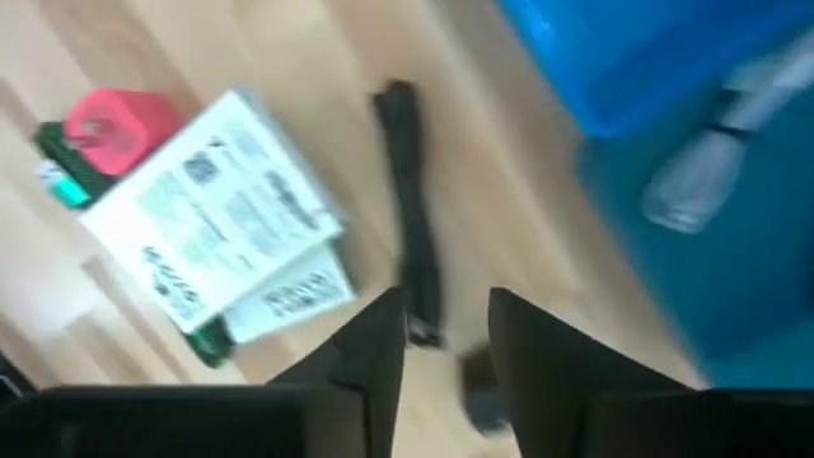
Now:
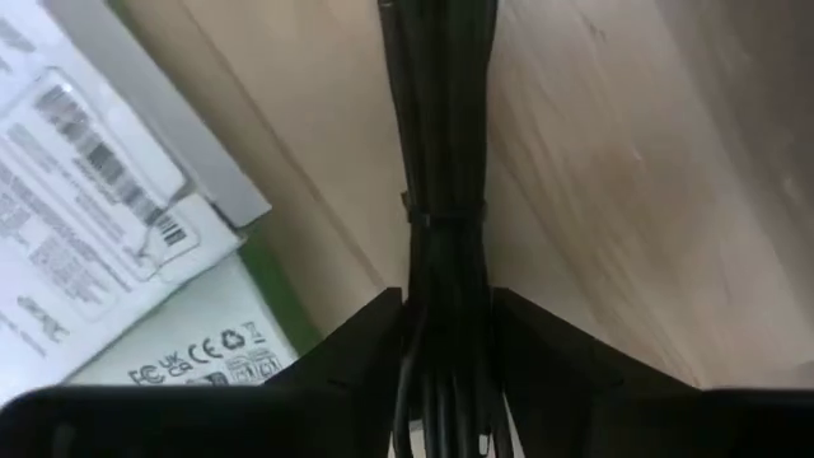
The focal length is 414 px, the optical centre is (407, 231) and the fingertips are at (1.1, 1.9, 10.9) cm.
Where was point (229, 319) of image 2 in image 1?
[318, 269]
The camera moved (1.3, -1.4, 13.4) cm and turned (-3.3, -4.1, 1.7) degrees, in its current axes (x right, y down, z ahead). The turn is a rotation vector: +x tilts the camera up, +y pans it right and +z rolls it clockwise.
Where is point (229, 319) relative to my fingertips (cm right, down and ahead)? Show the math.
Same point in image 1: (318, 269)
Lens distortion: small
Corrected for the turn = (318, 269) rotated by (3.3, 4.1, -1.7) degrees = (350, 247)
Disparity in x = 350 - 229 = 121 px
Pixels from centre = 350 - 407 = -57 px
Depth = (focal length · move right - pixels from centre · move ahead) / disparity = (414 · 1.3 - (-57) · 13.4) / 121 = (538.2 - (-763.8)) / 121 = 1302 / 121 = 10.8 cm
Right of the camera = (x - centre x) · depth / focal length = (229 - 407) · 10.8 / 414 = -4.6 cm
Down from the camera = (y - centre y) · depth / focal length = (319 - 231) · 10.8 / 414 = 2.3 cm
Offset = (right, down, depth) - fingertips = (-4.6, 2.3, 10.8) - (1.1, 1.9, 10.9) = (-5.7, 0.4, -0.1) cm
Between the fingers? no
